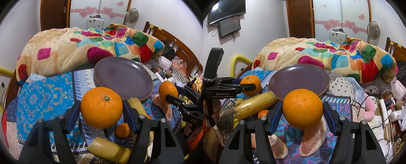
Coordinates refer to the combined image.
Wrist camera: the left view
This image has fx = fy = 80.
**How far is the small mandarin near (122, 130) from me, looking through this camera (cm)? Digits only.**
11.7

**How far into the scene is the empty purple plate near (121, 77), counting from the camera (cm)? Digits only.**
24.1

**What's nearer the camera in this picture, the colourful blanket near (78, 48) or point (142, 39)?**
colourful blanket near (78, 48)

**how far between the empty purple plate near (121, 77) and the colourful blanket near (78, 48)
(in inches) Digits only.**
11.1

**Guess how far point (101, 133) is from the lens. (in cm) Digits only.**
13.1

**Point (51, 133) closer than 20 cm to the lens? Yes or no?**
Yes.

